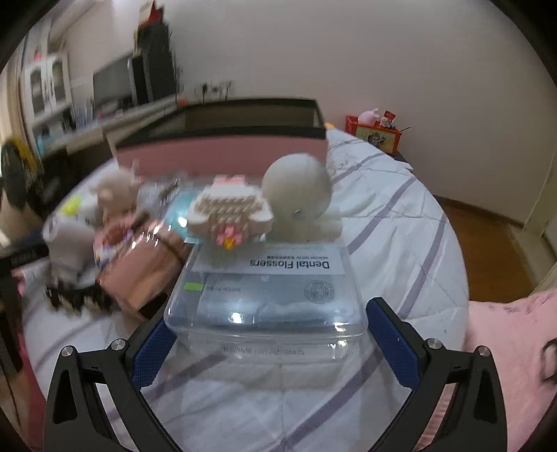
Relative to the camera, pixel (299, 351) sits at a depth of 8.7 cm.
In this photo, of pixel (316, 90) and pixel (431, 298), the one closer to the camera is pixel (431, 298).
In the depth comparison of pixel (256, 78) and pixel (191, 288), the closer one is pixel (191, 288).
Pixel (432, 278) is at a depth of 12.6 cm.
Relative to the camera, pixel (366, 279) sits at a depth of 13.0 cm.
Going straight from pixel (316, 90) to pixel (366, 279) covers 137.7 cm.
